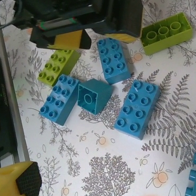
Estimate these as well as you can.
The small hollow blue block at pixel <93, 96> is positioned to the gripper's left.
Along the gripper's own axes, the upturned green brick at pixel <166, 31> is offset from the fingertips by 2 in right, 1 in up and 8 in forward.
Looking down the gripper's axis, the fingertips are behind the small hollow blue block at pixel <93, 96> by 6 in.
